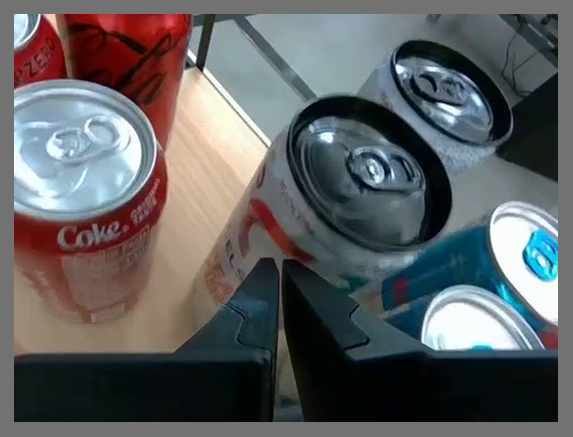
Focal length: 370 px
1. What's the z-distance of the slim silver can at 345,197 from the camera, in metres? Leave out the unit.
0.105
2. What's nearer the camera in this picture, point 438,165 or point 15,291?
point 438,165
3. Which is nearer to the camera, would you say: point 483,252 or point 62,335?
point 483,252
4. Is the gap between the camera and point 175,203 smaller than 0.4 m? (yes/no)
yes
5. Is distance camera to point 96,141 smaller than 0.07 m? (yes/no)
no
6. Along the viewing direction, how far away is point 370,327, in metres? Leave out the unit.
0.068
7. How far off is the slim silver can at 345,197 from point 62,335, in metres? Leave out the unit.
0.220
